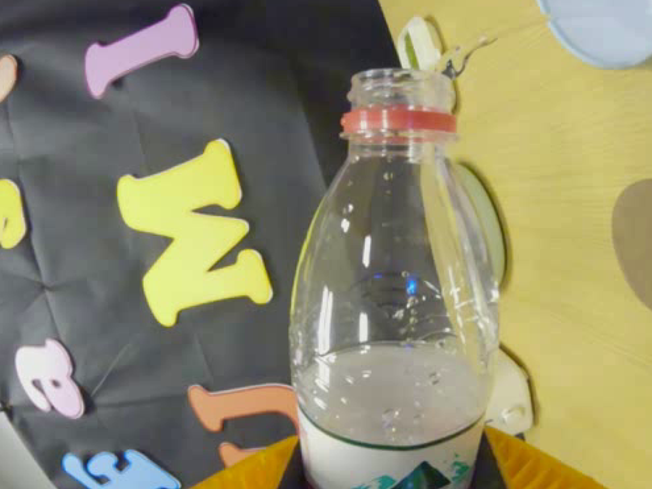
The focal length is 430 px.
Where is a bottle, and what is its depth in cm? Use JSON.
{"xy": [398, 293], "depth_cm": 9.6}
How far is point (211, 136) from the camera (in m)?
0.700
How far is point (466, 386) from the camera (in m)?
0.102
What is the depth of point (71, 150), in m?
0.689
